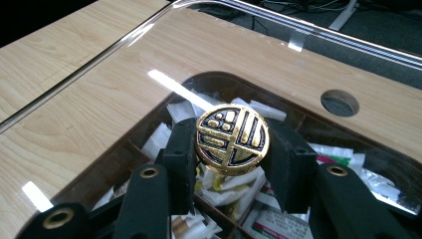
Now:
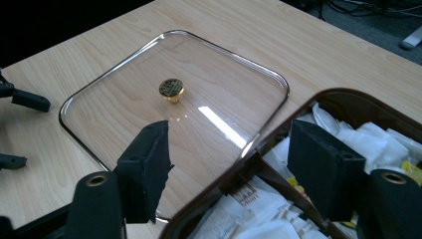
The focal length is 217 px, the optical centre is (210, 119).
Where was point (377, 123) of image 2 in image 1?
[242, 98]
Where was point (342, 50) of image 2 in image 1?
[236, 42]
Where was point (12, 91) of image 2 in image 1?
out of view
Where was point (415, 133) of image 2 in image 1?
[269, 100]
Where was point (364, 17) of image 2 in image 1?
[292, 15]
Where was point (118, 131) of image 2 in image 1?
[13, 151]
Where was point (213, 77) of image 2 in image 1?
[115, 83]
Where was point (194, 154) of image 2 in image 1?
[92, 158]
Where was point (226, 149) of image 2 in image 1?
hidden
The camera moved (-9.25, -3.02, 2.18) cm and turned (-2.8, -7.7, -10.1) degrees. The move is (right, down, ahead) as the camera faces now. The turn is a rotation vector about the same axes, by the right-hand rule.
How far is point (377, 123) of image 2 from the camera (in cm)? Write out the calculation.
Match in image 1: (242, 98)
Lens distortion: small
With the camera's turn undone = (242, 98) rotated by (2.8, 7.7, 10.1) degrees = (277, 95)
Shift in x = 277 - 377 = -100 px
Pixels from centre = 277 - 210 = 67 px
Depth = (focal length × move right - pixels from centre × move ahead) / shift = (217 × (-9.25) - 67 × 2.18) / (-100) = (-2007.25 - 146.06) / (-100) = -2153.31 / (-100) = 21.5 cm
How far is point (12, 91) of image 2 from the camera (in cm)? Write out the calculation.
Match in image 1: out of view, so can't triangulate
Depth ≈ 27.5 cm
